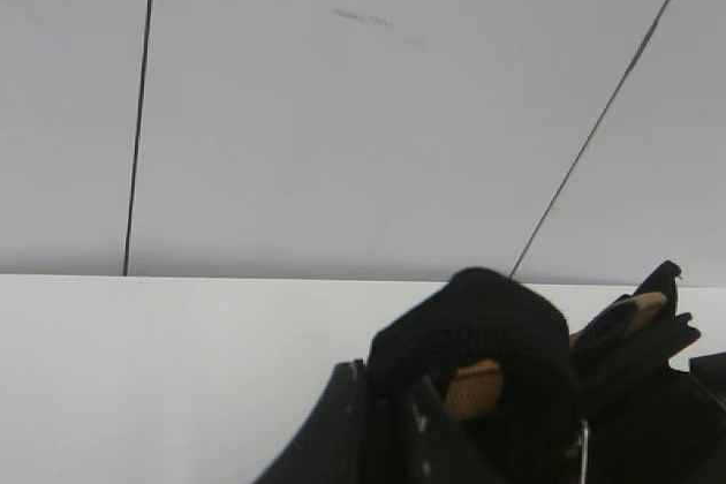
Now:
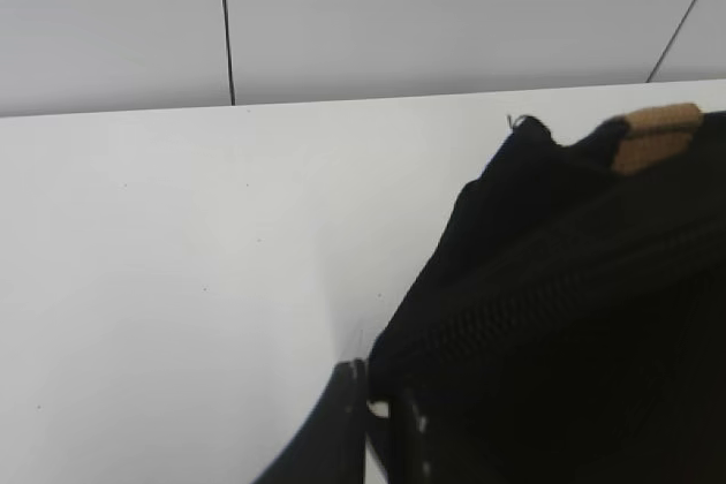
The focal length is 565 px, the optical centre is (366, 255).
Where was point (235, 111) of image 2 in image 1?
[126, 282]
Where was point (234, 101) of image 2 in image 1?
[126, 272]
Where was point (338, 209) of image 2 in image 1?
[220, 387]
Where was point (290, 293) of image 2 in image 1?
[158, 480]
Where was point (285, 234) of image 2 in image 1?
[160, 413]
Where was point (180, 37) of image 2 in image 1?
[80, 212]
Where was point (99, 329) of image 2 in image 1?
out of view
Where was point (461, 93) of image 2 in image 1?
[349, 276]
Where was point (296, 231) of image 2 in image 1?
[173, 410]
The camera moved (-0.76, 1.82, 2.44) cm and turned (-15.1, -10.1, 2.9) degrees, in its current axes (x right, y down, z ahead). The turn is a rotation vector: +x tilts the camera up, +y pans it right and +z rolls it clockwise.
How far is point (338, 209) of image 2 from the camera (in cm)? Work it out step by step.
In image 1: (220, 387)
Lens distortion: small
Without the rotation = (220, 387) rotated by (15.1, 10.1, -2.9) degrees = (328, 238)
Shift in y = 238 − 209 = 29 px
Pixels from centre = 238 − 255 = -17 px
Depth = (focal length × move down − pixels from centre × move ahead) ÷ shift = (565 × 1.82 − (-17) × 2.44) ÷ 29 = (1028.3 − (-41.48)) ÷ 29 = 1069.78 ÷ 29 = 36.9 cm
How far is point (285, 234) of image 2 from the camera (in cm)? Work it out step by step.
In image 1: (160, 413)
Lens distortion: small
Without the rotation = (160, 413) rotated by (15.1, 10.1, -2.9) degrees = (277, 263)
Shift in y = 263 − 234 = 29 px
Pixels from centre = 263 − 255 = 8 px
Depth = (focal length × move down − pixels from centre × move ahead) ÷ shift = (565 × 1.82 − 8 × 2.44) ÷ 29 = (1028.3 − 19.52) ÷ 29 = 1008.78 ÷ 29 = 34.8 cm
